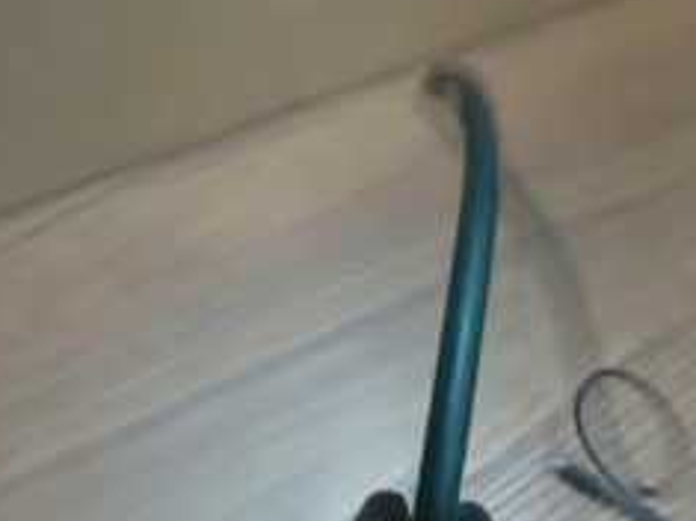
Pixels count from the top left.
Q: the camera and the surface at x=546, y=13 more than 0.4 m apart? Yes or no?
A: Yes.
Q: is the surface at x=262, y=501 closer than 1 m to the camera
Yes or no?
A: Yes.
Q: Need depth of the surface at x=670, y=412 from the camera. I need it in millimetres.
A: 586
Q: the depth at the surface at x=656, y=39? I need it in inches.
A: 28.9
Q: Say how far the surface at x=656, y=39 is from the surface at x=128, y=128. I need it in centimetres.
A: 40.7
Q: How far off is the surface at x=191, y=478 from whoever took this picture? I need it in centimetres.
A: 55.9
